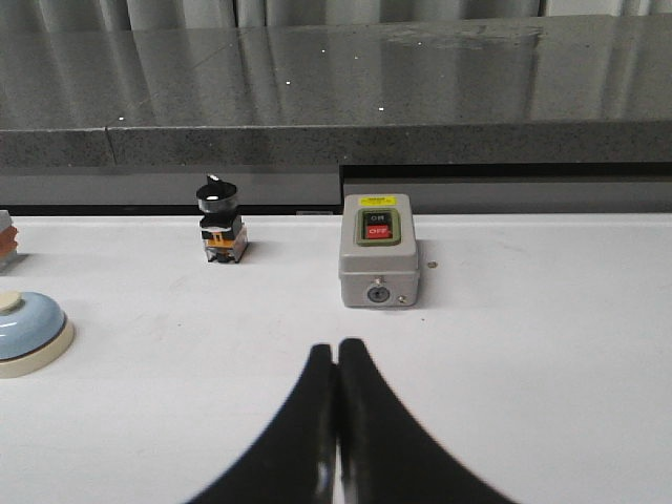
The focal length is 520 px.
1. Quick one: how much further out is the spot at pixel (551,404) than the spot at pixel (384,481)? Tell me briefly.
Something like 24.7 cm.
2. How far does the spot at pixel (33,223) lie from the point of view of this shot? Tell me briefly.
Somewhere near 54.4 cm.
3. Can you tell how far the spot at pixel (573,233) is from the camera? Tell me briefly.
47.8 cm from the camera.
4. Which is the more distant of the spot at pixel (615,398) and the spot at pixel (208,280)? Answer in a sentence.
The spot at pixel (208,280) is further.
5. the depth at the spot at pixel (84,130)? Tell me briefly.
49.7 cm.
